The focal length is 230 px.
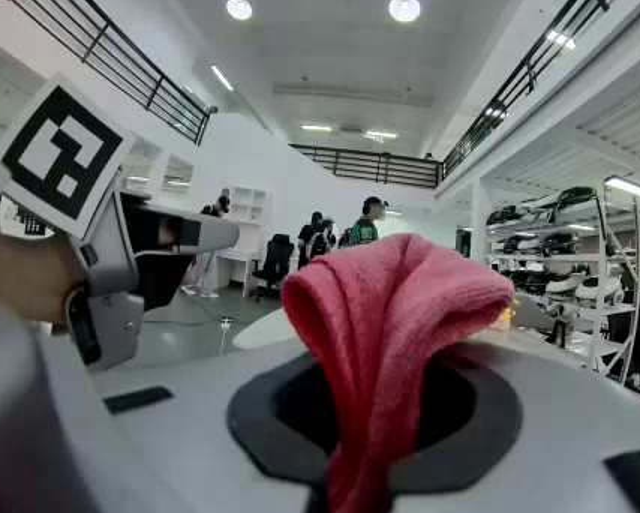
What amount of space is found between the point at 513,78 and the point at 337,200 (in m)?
3.557

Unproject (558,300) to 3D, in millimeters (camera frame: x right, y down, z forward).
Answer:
(2016, 503, 1304)

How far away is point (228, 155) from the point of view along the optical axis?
4.428m

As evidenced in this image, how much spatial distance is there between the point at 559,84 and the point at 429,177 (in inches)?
168.80

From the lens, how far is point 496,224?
7.629ft

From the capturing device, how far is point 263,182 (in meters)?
4.297

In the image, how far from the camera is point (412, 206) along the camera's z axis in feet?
16.652

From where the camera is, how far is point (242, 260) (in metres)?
4.069

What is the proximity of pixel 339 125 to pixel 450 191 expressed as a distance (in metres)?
5.411

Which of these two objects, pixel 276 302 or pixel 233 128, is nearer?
pixel 276 302

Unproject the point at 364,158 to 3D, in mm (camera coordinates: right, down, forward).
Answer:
(1094, -2547, 5439)

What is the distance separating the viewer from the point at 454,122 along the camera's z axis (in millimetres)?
4393

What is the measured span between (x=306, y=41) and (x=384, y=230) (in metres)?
5.268

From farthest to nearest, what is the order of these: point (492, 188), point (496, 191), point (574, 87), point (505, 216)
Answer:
1. point (496, 191)
2. point (492, 188)
3. point (505, 216)
4. point (574, 87)

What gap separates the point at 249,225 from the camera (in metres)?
4.301

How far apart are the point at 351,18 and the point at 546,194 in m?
5.499

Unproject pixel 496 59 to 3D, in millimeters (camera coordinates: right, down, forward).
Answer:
(2941, -3472, 2231)

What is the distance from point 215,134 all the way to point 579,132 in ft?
20.660

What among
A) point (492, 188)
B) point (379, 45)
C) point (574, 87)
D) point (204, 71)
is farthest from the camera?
point (204, 71)

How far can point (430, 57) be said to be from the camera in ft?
11.652

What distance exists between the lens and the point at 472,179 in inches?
113.37

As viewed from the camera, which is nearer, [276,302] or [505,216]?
[505,216]

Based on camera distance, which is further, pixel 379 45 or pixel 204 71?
pixel 204 71
